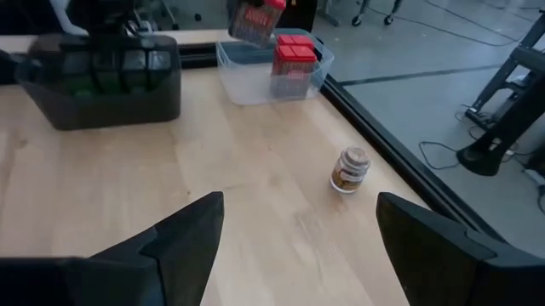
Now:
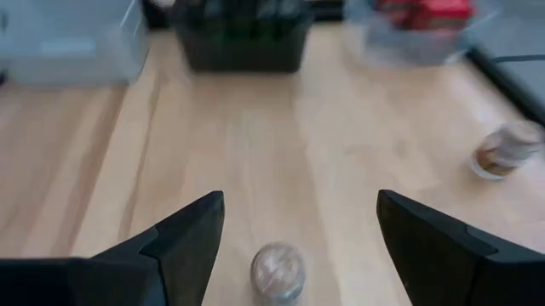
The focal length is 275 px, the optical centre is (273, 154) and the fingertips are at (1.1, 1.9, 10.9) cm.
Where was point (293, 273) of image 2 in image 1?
out of view
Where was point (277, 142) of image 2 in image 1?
[159, 191]
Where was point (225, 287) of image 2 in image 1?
out of view
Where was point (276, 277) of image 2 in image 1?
out of view
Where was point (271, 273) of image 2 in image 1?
out of view
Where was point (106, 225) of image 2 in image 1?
out of view
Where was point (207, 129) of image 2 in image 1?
[79, 190]
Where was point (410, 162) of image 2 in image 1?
[284, 191]
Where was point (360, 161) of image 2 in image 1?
[241, 196]
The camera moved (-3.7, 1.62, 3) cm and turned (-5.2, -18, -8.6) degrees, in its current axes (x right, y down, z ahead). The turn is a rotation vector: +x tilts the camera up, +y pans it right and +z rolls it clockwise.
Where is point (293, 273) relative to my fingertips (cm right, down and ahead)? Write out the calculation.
In image 1: out of view, so can't triangulate
Depth by eye: about 18.7 cm
Right of the camera = (x - centre x) * depth / focal length = (293 - 273) * 18.7 / 275 = 1.4 cm
Down from the camera = (y - centre y) * depth / focal length = (273 - 154) * 18.7 / 275 = 8.1 cm
Offset = (right, down, depth) - fingertips = (1.4, 8.1, 18.7) - (1.1, 1.9, 10.9) = (0.3, 6.2, 7.8) cm
Between the fingers? no
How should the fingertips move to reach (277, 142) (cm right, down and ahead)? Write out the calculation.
In image 1: (159, 191)
Lens distortion: small
With the camera's turn undone = (159, 191) rotated by (5.2, 18, 8.6) degrees = (249, 154)
Disparity in x = 249 - 277 = -28 px
Pixels from centre = 249 - 273 = -24 px
Depth = (focal length * move right - pixels from centre * move ahead) / disparity = (275 * (-3.7) - (-24) * 3) / (-28) = (-1017.5 - (-72)) / (-28) = -945.5 / (-28) = 33.8 cm
Right of the camera = (x - centre x) * depth / focal length = (277 - 273) * 33.8 / 275 = 0.5 cm
Down from the camera = (y - centre y) * depth / focal length = (142 - 154) * 33.8 / 275 = -1.5 cm
Offset = (right, down, depth) - fingertips = (0.5, -1.5, 33.8) - (1.1, 1.9, 10.9) = (-0.6, -3.4, 22.9) cm
Between the fingers? no
